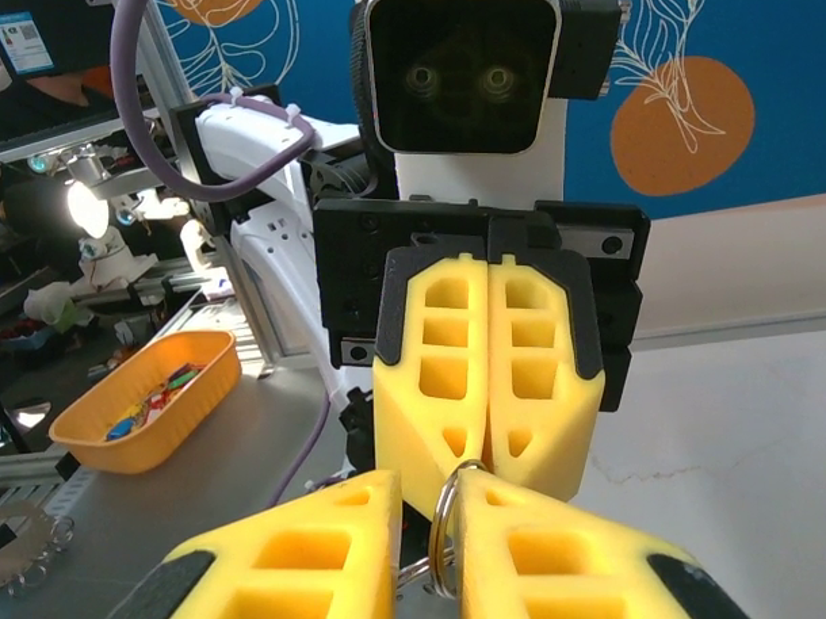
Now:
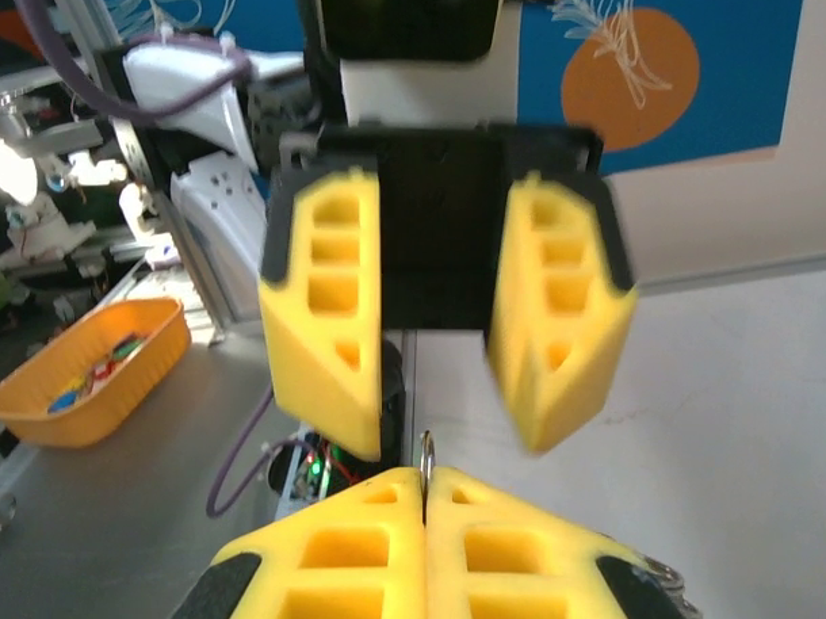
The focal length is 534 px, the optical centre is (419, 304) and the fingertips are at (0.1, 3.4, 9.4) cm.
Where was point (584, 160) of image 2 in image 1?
[629, 242]
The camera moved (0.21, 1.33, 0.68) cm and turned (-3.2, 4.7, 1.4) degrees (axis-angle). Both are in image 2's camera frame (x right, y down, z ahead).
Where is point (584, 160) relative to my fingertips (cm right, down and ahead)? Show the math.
In image 1: (629, 242)
Lens distortion: small
With the camera's turn undone = (629, 242) rotated by (3.2, -4.7, -1.4) degrees = (579, 209)
Parallax in y = 209 − 160 = 49 px
Pixels from centre = 209 − 304 = -95 px
Depth = (focal length × move down − pixels from centre × move ahead) / parallax = (534 × 1.33 − (-95) × 0.68) / 49 = (710.22 − (-64.6)) / 49 = 774.82 / 49 = 15.8 cm
Right of the camera = (x − centre x) × depth / focal length = (584 − 419) × 15.8 / 534 = 4.9 cm
Down from the camera = (y − centre y) × depth / focal length = (160 − 304) × 15.8 / 534 = -4.3 cm
Offset = (right, down, depth) − fingertips = (4.9, -4.3, 15.8) − (0.1, 3.4, 9.4) = (4.8, -7.7, 6.4) cm
Is that point where the fingertips would close? no
